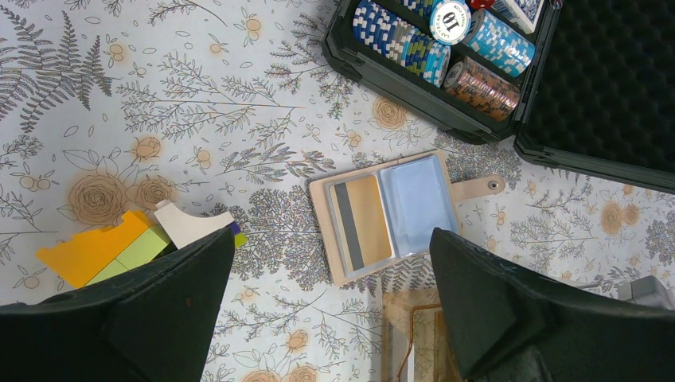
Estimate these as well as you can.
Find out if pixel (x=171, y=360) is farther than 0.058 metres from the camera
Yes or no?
Yes.

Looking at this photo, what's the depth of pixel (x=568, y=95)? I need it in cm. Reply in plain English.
The distance from the camera to pixel (x=568, y=95) is 36.2 centimetres.

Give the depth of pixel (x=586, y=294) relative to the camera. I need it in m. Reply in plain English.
The z-distance from the camera to pixel (x=586, y=294) is 0.079 metres.

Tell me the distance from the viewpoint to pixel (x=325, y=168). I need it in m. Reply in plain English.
Pixel (x=325, y=168) is at a depth of 0.339 metres.

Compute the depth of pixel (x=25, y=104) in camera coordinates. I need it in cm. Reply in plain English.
Relative to the camera, pixel (x=25, y=104) sits at a depth of 26.0 centimetres.

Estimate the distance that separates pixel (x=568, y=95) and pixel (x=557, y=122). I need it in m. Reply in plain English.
Measured in 3D, the distance from pixel (x=568, y=95) to pixel (x=557, y=122) is 0.032 metres.

